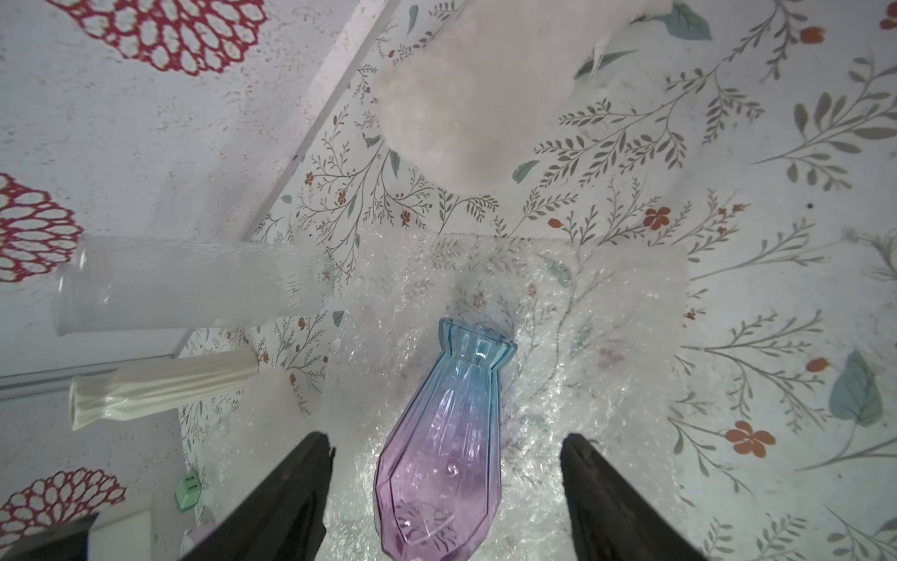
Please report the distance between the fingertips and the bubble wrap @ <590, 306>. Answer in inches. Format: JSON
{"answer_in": 6.6}

